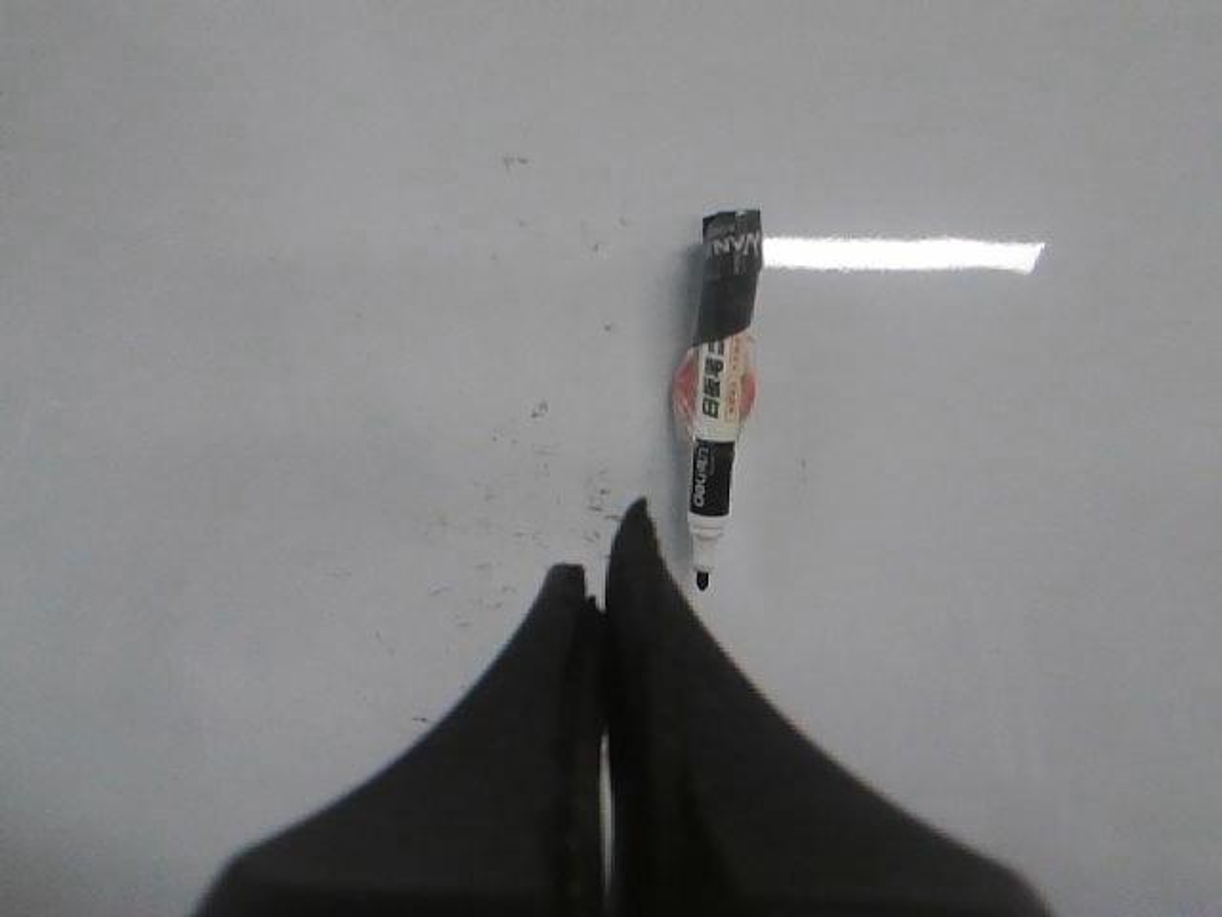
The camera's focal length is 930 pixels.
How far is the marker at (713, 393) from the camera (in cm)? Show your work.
Real span ≈ 11.6 cm
Endpoints: (693, 539), (740, 210)
Span in the image = √((740 − 693)² + (539 − 210)²) = 332 px
Distance = focal length × real span / span in the image = 930 × 11.6 / 332 = 32.5 cm
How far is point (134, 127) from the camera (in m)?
0.341
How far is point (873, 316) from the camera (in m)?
0.343
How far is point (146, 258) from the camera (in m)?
0.348
